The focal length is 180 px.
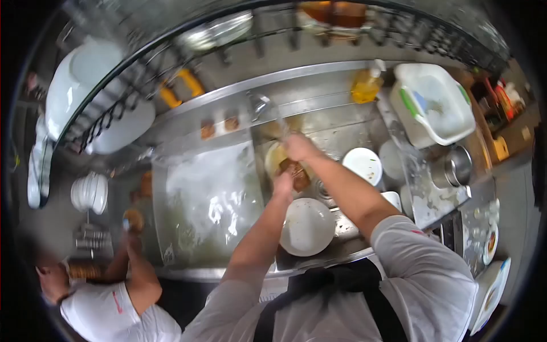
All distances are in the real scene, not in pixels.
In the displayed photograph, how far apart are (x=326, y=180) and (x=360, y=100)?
0.411 metres

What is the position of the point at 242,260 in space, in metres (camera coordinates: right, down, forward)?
(-0.078, 0.207, 0.344)

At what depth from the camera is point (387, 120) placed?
1.931 ft

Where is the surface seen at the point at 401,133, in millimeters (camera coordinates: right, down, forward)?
(488, -129, 557)

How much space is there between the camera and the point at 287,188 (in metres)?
0.501

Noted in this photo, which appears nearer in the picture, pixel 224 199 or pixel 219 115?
pixel 219 115

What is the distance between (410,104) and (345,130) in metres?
0.400

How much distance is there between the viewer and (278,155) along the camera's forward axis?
829 mm

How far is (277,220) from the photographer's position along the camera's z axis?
0.445 metres

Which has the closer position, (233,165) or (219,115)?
(219,115)

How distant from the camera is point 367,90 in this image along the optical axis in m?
0.534

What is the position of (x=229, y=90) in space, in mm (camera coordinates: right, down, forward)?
(-164, -257, 542)

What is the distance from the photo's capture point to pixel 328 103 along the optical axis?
67.3cm

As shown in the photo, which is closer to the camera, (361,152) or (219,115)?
(219,115)

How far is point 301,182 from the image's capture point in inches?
22.59

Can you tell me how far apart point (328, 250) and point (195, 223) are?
0.588 meters

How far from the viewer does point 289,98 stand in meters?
0.623

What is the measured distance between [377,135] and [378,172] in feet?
0.602

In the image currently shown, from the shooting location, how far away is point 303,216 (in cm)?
66.4

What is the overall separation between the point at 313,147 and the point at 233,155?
0.404 meters

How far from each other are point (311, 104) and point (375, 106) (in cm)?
28.4
